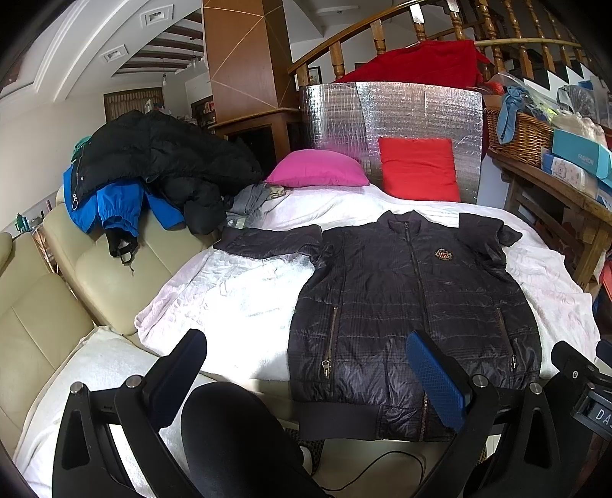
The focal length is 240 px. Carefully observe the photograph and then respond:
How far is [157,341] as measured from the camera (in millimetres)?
479

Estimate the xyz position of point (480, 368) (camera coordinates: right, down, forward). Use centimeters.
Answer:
(28.5, 17.0, 27.0)

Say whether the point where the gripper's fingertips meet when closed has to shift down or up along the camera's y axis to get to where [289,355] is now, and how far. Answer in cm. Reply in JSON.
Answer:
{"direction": "down", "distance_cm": 12.1}

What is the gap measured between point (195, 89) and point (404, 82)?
500.8 centimetres

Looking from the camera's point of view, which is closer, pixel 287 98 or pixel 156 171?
pixel 156 171

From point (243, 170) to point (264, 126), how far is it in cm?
37.6

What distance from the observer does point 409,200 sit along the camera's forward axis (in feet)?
2.940

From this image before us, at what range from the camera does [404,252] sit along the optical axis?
565 millimetres

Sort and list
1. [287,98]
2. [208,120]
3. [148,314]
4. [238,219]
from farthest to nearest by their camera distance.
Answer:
[208,120], [287,98], [238,219], [148,314]

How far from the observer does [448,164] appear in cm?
93.8

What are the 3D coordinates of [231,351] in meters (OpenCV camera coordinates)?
(-0.143, 0.175, 0.427)

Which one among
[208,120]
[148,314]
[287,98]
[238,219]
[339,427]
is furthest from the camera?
[208,120]

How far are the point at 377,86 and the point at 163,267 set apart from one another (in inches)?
49.04

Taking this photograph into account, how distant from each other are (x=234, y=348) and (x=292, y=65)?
1.408m

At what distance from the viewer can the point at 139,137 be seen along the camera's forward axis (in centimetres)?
50.2

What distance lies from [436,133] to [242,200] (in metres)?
1.036

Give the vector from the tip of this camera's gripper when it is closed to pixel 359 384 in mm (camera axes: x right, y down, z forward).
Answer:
(88, 156, 197)

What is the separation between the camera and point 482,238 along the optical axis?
44.8 centimetres

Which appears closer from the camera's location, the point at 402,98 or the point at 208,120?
the point at 402,98

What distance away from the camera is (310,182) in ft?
2.815

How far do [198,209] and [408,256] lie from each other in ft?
2.015

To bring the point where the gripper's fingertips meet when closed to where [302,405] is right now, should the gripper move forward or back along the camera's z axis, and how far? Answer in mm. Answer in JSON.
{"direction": "forward", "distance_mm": 210}

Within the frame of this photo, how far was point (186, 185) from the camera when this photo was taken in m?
0.617

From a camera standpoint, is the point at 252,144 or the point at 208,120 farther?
the point at 208,120

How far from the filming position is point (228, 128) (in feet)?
3.439

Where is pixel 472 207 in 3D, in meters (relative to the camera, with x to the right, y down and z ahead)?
(0.730, -0.239, 0.805)

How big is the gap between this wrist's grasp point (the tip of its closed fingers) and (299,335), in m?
0.276
